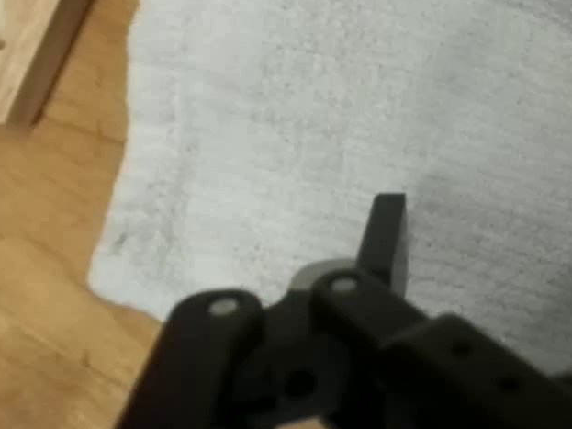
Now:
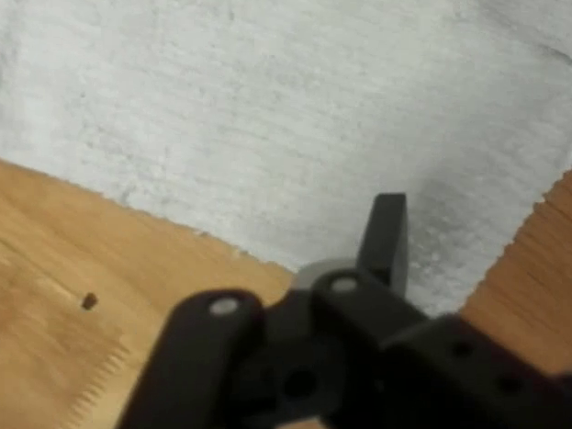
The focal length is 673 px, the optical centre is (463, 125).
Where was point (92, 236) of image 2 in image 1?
hidden
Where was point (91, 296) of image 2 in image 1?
out of view
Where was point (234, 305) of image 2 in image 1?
on the gripper
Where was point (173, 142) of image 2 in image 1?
hidden
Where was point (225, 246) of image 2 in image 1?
hidden
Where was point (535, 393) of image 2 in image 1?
on the gripper
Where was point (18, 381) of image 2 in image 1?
out of view
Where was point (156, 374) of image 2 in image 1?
on the gripper
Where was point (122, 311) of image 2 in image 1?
out of view
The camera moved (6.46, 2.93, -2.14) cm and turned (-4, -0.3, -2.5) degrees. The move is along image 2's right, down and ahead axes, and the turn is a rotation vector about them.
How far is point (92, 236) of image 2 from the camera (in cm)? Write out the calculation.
Same point in image 1: hidden, so can't triangulate
Depth ≈ 22.5 cm
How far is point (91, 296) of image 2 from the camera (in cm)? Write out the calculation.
Same point in image 1: out of view, so can't triangulate
Depth ≈ 22.7 cm
